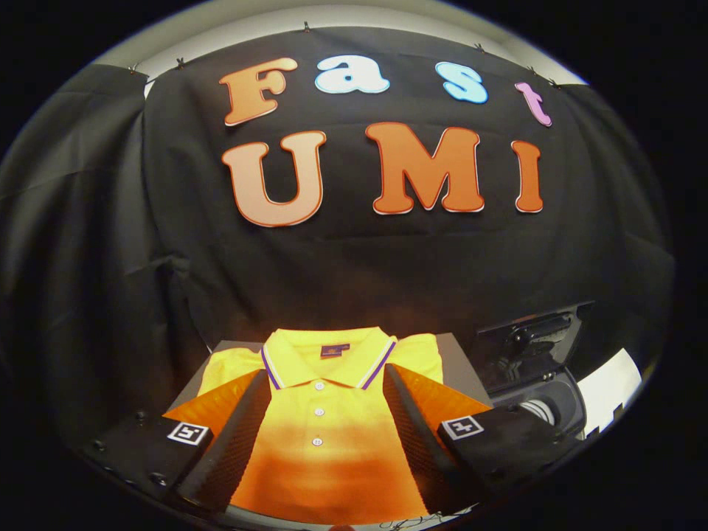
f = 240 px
- estimated depth of pixel (169,227): 0.56 meters.
- estimated depth of pixel (355,201): 0.66 meters.
- estimated depth of pixel (263,312): 0.77 meters.
